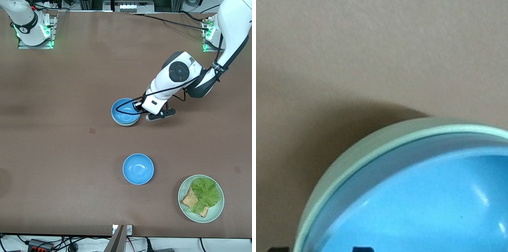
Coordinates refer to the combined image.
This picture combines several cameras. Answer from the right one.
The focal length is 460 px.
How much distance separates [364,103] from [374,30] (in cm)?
3.8

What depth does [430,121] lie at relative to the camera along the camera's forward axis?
0.683 feet

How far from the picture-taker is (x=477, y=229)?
0.25 meters

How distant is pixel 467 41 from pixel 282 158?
0.11 metres

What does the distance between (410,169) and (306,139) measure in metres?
0.08

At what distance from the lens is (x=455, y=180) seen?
24.4 cm

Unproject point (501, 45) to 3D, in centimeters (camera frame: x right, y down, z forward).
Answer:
(6.5, -4.4, 25.3)

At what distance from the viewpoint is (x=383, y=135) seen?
199 millimetres

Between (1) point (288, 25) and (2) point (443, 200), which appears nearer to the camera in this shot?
(1) point (288, 25)

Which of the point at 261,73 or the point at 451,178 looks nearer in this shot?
the point at 261,73

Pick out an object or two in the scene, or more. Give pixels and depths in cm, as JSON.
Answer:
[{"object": "green bowl", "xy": [324, 213], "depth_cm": 17.6}]

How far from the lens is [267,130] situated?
223 millimetres

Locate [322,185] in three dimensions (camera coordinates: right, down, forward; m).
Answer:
(-0.025, 0.025, 0.194)

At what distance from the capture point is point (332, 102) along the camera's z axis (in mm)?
230

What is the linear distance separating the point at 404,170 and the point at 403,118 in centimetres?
7.9

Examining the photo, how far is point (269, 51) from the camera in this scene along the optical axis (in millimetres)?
213

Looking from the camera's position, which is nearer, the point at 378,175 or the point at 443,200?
the point at 378,175

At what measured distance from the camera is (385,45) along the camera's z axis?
9.09 inches
